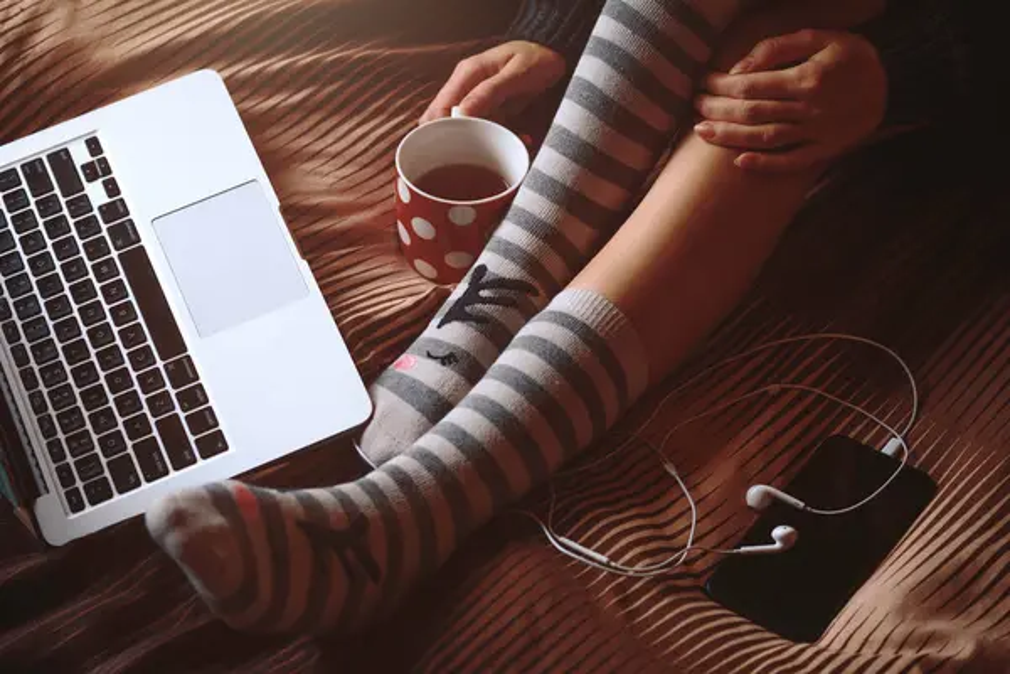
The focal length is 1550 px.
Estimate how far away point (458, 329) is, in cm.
106.8
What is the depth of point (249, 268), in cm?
106.5
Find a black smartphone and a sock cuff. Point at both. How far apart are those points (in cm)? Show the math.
Black smartphone: pixel (822, 541), depth ~ 102.9 cm
Sock cuff: pixel (608, 331), depth ~ 102.0 cm
Offset in the image plane ~ 20.0 cm
Depth offset = 102.9 - 102.0 = 0.9 cm
Distance = sqrt(offset in the image plane**2 + depth offset**2) = sqrt(20.0**2 + 0.9**2) = 20.0 cm
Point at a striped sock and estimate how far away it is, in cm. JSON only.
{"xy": [409, 489], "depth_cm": 98.8}
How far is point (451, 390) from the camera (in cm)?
105.2
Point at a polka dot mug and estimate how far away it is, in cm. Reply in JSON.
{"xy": [451, 219], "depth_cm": 105.4}
